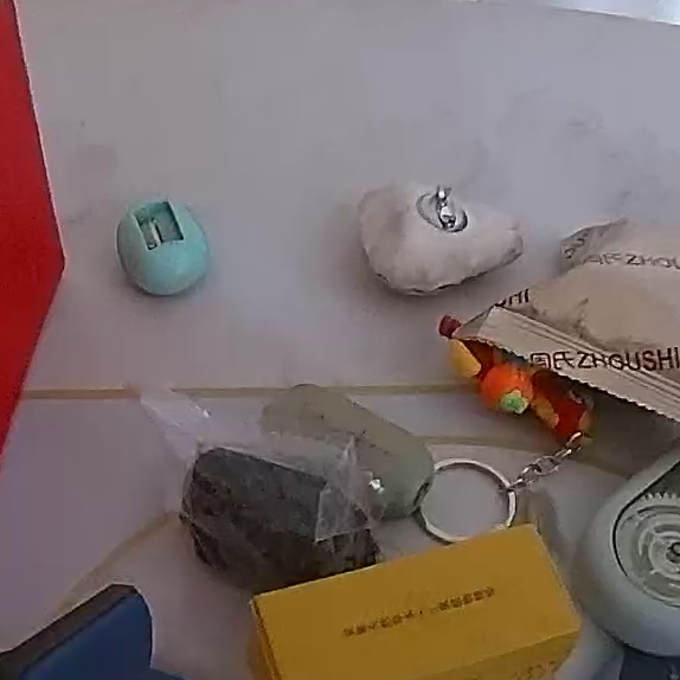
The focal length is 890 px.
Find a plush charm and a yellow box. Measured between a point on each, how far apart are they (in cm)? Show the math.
Plush charm: pixel (423, 241), depth ≈ 29.1 cm
Yellow box: pixel (364, 653), depth ≈ 18.5 cm
Difference across the image ≈ 10.5 cm
Depth difference = 29.1 - 18.5 = 10.6 cm
Straight-line distance = √(difference across the image² + depth difference²) = √(10.5² + 10.6²) = 14.9 cm
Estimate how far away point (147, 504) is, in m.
0.240
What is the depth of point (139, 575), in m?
0.225
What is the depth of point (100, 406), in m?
0.260
